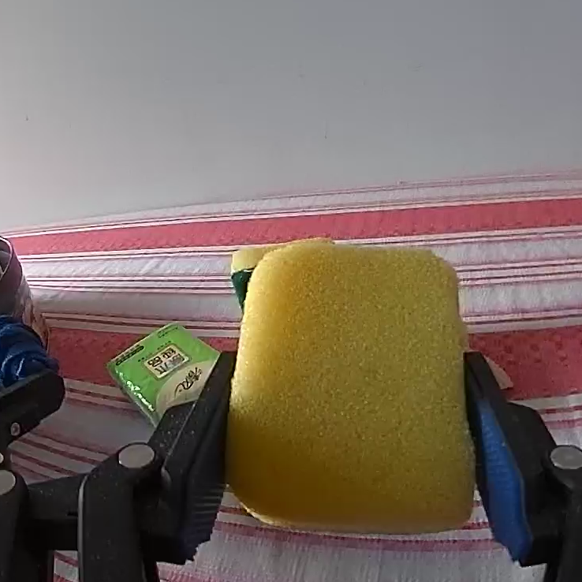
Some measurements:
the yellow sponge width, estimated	5 cm
